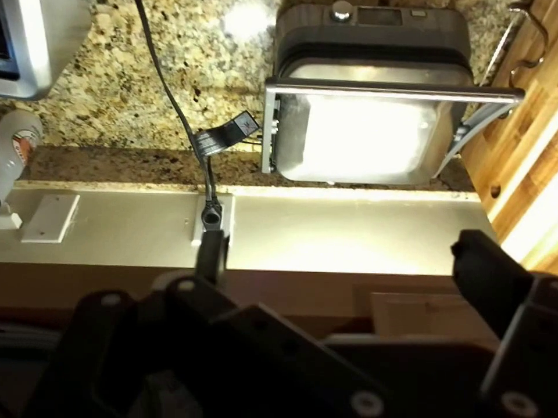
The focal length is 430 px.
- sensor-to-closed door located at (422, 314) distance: 31.6 cm.
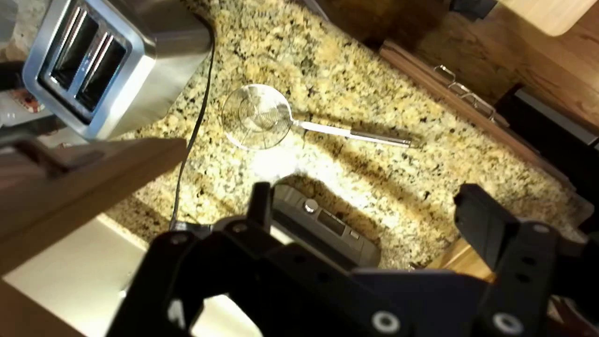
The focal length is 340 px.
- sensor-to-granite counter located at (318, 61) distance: 66.1 cm.
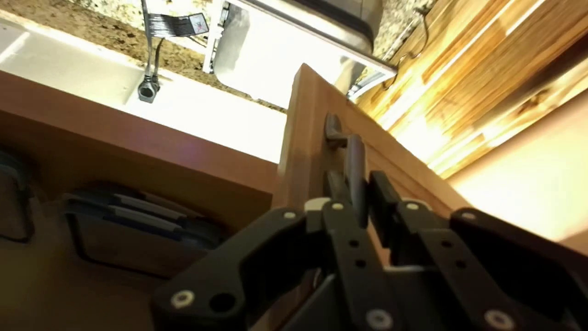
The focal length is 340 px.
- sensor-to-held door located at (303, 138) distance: 19.4 cm.
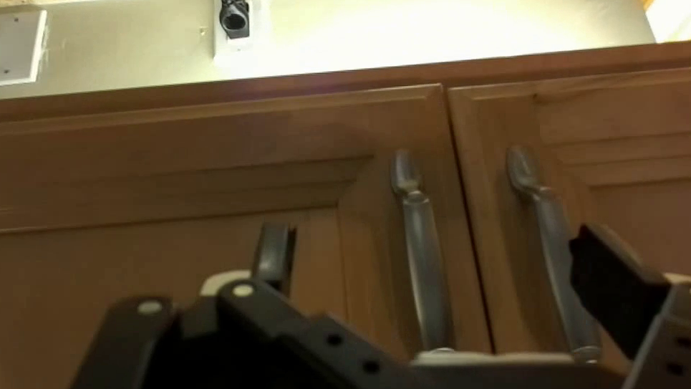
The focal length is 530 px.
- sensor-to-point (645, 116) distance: 25.0 cm.
